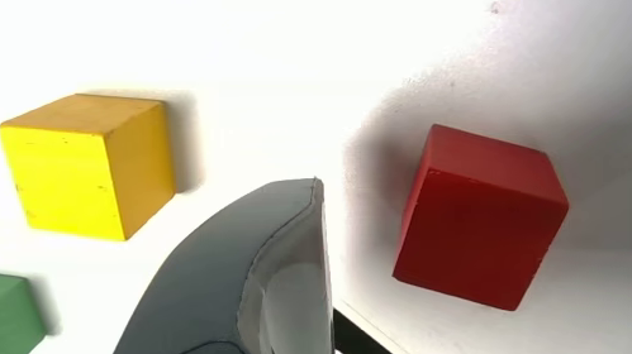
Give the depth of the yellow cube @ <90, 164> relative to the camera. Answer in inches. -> I'd say 6.3 inches.
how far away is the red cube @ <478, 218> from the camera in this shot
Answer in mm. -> It's roughly 140 millimetres from the lens.
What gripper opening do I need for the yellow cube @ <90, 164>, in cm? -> About 5.6 centimetres.
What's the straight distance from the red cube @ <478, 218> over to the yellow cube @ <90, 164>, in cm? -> Close to 12.3 centimetres.
